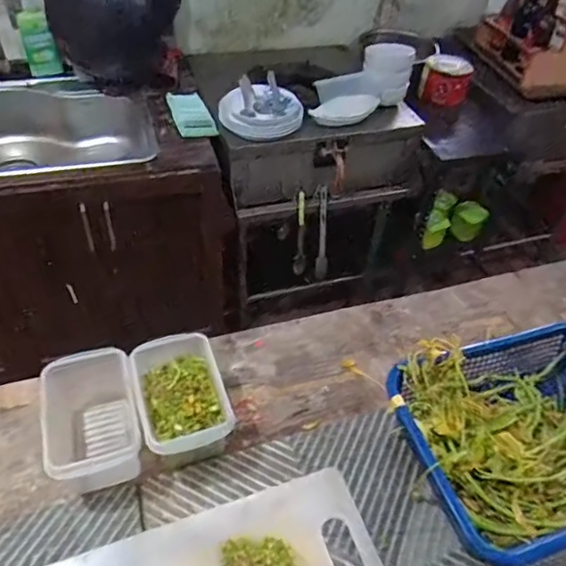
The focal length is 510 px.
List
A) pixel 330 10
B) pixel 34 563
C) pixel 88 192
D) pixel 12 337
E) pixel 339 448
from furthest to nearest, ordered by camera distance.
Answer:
pixel 330 10
pixel 12 337
pixel 88 192
pixel 339 448
pixel 34 563

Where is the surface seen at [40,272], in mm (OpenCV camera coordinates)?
(-643, -29, 1362)

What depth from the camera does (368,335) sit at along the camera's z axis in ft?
2.732

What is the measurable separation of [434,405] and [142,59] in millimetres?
1216

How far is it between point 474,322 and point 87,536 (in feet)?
2.185

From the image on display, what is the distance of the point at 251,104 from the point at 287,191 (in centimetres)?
24.7

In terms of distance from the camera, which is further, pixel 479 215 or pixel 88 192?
pixel 479 215

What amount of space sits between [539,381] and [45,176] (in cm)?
115.9

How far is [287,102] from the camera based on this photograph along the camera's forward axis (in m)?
1.366

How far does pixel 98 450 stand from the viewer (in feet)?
2.206

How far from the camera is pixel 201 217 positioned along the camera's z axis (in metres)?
1.410

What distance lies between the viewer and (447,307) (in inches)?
35.32

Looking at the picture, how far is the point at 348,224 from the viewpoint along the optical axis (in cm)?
164.4

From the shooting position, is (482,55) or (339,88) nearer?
(339,88)

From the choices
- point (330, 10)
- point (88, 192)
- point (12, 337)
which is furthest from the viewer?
point (330, 10)

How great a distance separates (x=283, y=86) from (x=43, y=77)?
2.387ft

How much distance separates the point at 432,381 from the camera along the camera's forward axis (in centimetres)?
68.4

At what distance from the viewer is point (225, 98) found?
1365 millimetres

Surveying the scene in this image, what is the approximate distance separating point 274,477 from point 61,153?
1348 mm

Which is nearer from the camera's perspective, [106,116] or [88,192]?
[88,192]

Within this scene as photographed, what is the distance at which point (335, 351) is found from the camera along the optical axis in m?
0.813

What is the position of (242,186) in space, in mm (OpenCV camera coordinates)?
(-107, -258, 1371)

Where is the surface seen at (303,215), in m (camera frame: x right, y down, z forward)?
(0.057, -0.189, 1.433)
